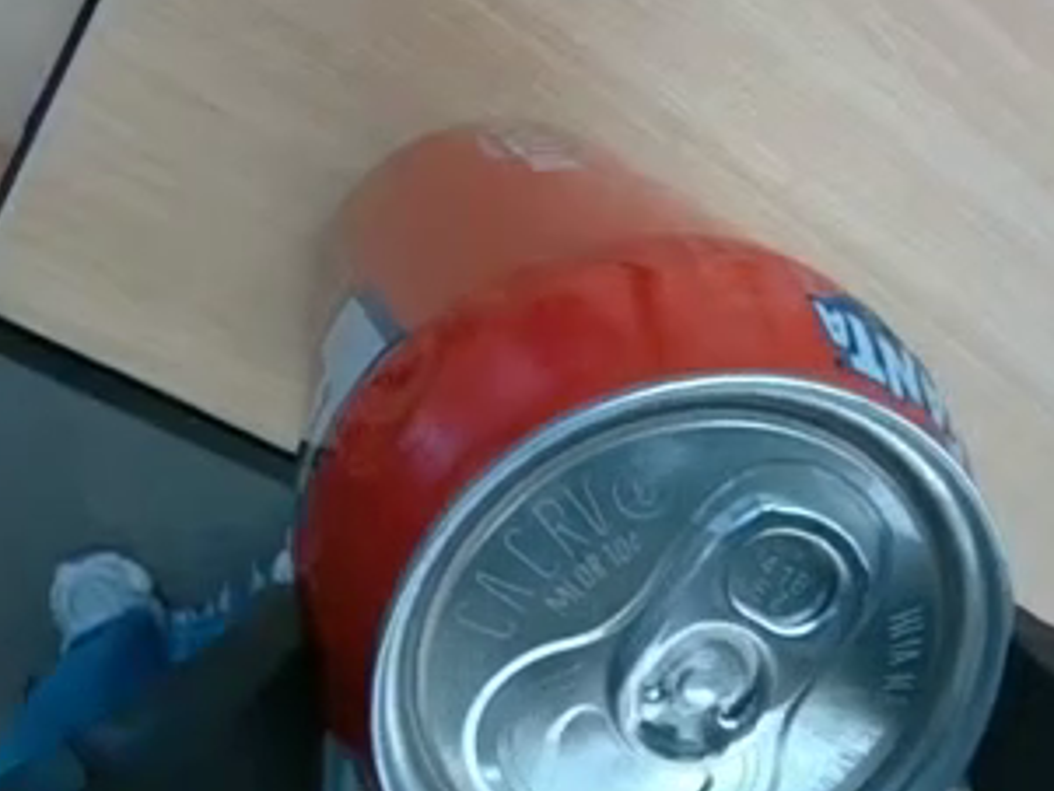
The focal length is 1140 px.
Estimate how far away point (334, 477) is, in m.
0.092
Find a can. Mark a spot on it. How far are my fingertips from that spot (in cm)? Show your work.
Where the fingertips would meet: at (647, 646), depth ~ 11.0 cm
Can: at (646, 544), depth ~ 8.6 cm
Ahead = object depth - fingertip depth = 8.6 - 11.0 = -2.4 cm
Right of the fingertips ~ -0.2 cm
Down from the fingertips ~ -1.2 cm
Total distance = sqrt(ahead**2 + right**2 + down**2) = sqrt((-2.4)**2 + (-0.2)**2 + (-1.2)**2) = 2.7 cm
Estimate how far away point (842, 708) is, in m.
0.095
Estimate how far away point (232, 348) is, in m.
0.200
